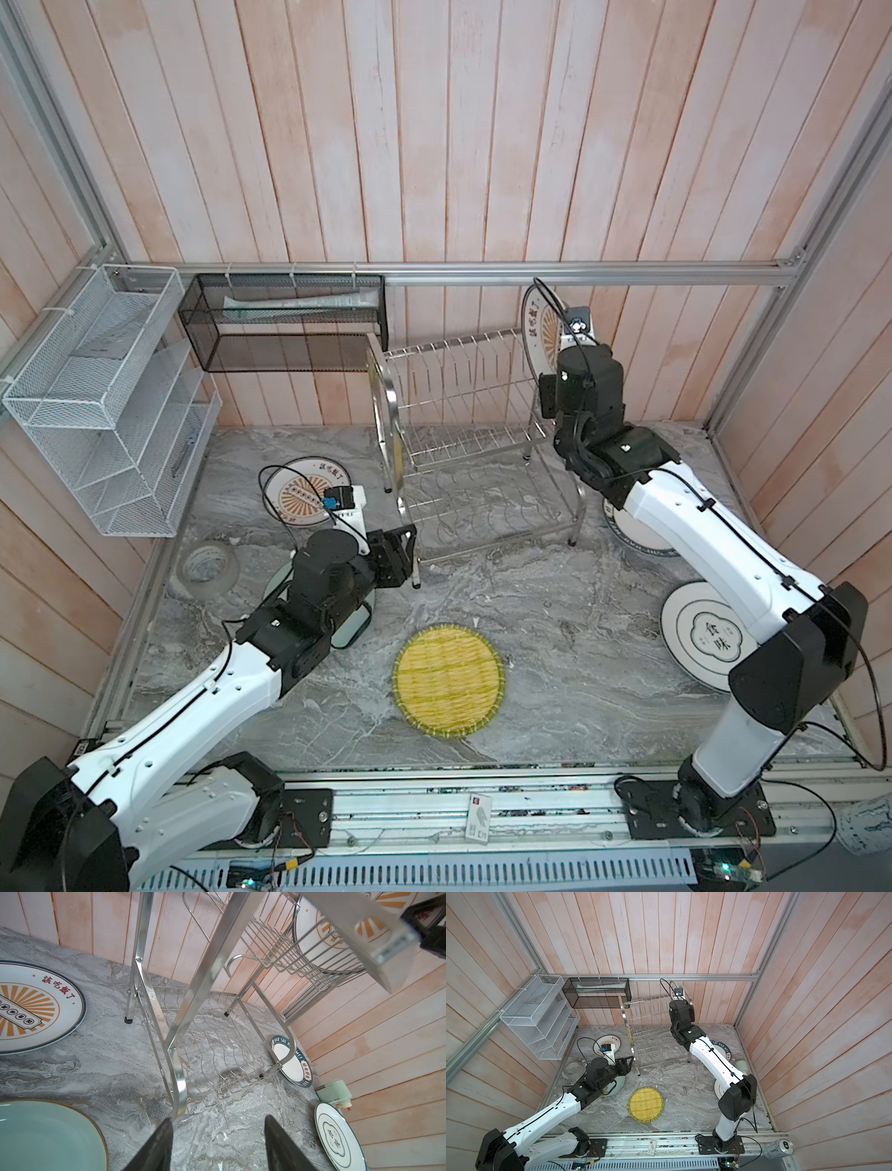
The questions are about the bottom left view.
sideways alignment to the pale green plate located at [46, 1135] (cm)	22.1 to the left
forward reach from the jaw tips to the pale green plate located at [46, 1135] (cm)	6.7
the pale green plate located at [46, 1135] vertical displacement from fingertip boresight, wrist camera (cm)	11.0 down
